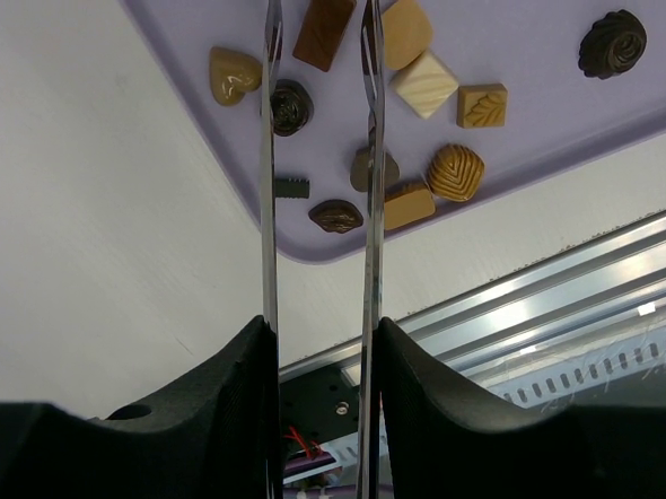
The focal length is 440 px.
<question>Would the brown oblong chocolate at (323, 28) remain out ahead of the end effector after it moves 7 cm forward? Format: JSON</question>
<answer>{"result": true}</answer>
